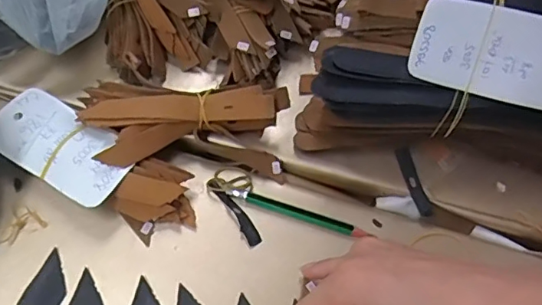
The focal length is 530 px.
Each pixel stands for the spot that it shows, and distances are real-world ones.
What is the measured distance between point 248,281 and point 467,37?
205 mm

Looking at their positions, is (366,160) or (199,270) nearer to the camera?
(199,270)

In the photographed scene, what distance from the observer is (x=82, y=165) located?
342 millimetres

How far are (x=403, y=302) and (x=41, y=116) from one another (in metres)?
0.264

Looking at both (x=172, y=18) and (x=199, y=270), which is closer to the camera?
(x=199, y=270)

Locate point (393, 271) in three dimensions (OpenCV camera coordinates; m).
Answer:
(0.058, 0.057, 0.251)

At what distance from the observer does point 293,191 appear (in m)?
0.369

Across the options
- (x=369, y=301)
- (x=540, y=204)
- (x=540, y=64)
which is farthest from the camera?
(x=540, y=204)

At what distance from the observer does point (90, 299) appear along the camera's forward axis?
0.325 m

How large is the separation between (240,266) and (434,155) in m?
0.159

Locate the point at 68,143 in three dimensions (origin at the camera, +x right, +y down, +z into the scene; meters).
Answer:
(-0.134, -0.006, 0.347)

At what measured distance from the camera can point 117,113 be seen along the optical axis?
1.147 feet

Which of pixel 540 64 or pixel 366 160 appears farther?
pixel 366 160

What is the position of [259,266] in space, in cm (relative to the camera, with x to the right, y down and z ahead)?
(-0.7, 7.4, 34.2)

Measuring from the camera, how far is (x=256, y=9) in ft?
1.301

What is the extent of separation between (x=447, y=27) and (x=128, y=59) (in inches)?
8.48

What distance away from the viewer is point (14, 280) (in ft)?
1.073

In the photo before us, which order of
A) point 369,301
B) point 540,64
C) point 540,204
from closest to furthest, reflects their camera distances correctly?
point 369,301 < point 540,64 < point 540,204

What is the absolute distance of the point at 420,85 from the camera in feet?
1.111

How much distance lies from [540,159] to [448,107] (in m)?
0.085

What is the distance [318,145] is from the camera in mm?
368

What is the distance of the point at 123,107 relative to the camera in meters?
0.352

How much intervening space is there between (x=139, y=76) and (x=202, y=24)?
61 mm
